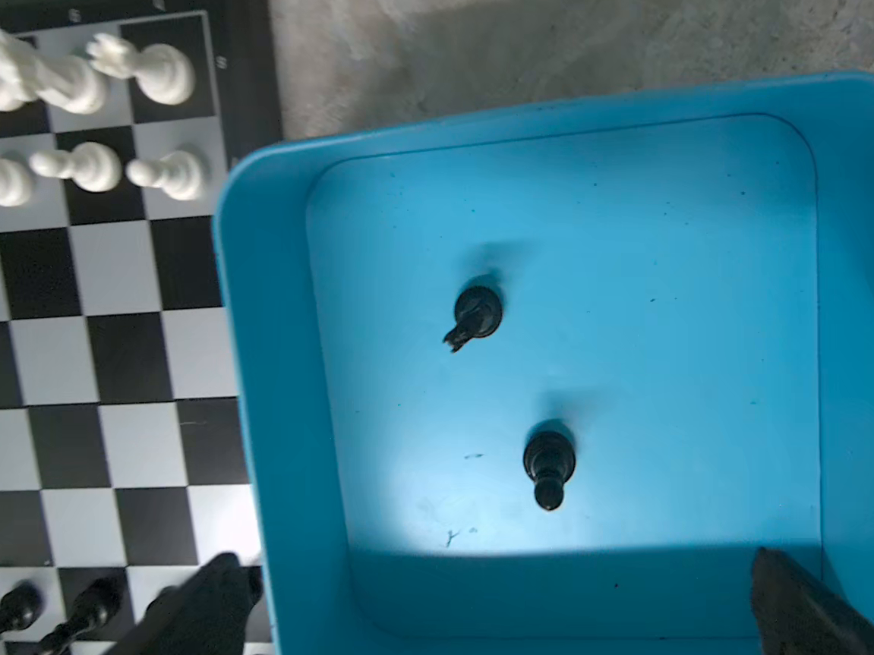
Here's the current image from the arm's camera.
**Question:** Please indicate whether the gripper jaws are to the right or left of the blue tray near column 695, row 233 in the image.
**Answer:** Left.

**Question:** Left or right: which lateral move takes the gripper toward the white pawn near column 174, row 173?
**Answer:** Left.

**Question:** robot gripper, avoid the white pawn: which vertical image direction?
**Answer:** Down.

